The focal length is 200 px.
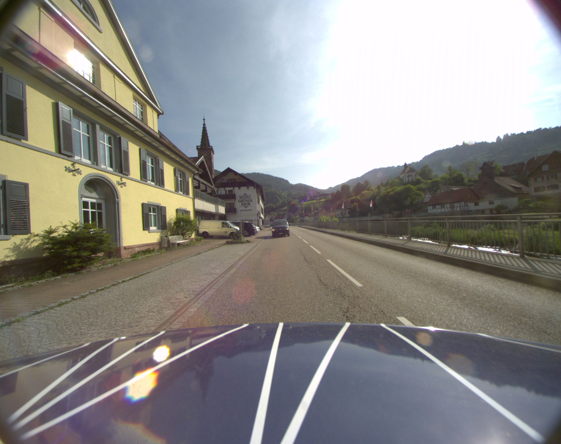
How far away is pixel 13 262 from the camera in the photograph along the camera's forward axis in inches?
225

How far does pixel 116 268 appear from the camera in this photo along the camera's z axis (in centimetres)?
779

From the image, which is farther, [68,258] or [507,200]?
[507,200]

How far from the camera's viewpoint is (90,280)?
244 inches

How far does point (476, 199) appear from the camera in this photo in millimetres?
59141

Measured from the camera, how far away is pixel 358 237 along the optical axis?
51.0ft

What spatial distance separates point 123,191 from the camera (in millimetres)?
9942

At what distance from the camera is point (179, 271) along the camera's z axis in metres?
7.23

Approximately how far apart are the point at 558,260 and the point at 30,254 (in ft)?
47.7

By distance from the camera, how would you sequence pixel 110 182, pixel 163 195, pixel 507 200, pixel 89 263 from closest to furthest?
pixel 89 263
pixel 110 182
pixel 163 195
pixel 507 200

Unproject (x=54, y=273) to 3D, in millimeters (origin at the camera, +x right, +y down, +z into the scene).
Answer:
(-7305, 1577, 6341)

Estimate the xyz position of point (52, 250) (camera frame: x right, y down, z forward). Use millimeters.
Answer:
(-7179, 839, 6184)

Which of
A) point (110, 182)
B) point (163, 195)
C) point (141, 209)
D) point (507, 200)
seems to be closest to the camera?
point (110, 182)

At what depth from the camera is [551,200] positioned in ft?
149

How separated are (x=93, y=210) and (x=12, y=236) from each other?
347 centimetres

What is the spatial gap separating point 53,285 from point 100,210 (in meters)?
4.66

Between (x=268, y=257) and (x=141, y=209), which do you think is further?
(x=141, y=209)

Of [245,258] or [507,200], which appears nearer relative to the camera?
[245,258]

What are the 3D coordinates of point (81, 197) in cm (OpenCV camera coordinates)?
(-826, -109, 813)

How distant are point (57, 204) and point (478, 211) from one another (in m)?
75.8

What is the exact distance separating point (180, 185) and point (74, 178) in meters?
9.15

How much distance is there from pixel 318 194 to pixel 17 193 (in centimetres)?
3340

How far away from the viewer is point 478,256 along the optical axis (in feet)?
22.6
